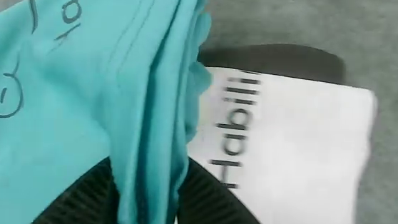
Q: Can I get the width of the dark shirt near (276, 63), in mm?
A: Around 23 mm
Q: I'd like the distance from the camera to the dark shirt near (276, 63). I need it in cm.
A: Around 23.7 cm
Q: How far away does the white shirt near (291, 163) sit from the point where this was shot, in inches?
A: Around 9.4 in
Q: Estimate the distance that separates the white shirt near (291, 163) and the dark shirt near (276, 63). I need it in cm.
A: Around 7.4 cm
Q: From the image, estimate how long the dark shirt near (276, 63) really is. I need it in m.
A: Around 0.107 m
